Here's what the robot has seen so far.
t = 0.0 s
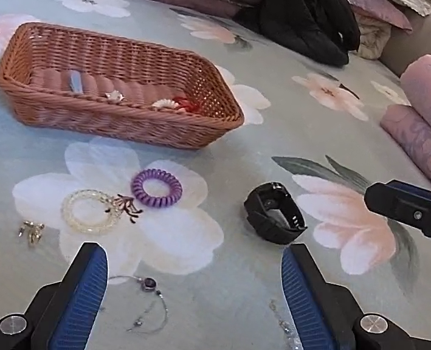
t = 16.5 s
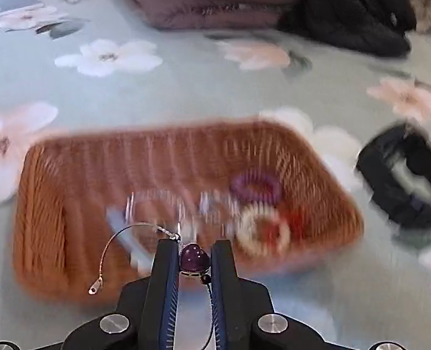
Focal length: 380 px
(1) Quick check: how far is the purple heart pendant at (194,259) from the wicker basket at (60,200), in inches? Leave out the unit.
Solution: 10.1
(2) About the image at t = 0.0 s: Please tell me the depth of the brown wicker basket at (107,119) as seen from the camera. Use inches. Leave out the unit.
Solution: 14.7
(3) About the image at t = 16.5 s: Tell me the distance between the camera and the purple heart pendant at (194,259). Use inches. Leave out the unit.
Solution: 5.0
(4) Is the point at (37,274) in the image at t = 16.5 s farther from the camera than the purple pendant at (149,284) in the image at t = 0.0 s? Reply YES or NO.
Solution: NO
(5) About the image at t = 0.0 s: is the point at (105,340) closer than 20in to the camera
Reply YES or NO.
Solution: YES
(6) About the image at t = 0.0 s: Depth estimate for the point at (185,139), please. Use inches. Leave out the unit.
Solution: 16.5
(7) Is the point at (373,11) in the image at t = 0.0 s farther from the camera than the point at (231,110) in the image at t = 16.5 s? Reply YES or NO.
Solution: YES
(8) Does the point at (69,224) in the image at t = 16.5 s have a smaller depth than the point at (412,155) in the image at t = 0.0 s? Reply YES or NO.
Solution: YES
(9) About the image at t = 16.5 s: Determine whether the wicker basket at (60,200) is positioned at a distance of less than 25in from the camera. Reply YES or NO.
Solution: YES
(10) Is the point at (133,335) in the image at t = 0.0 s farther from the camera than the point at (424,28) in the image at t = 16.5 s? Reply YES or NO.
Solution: NO
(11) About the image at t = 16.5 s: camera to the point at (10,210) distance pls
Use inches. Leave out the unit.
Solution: 13.3
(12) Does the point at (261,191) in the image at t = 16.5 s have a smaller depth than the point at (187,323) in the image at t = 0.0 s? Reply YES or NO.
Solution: NO
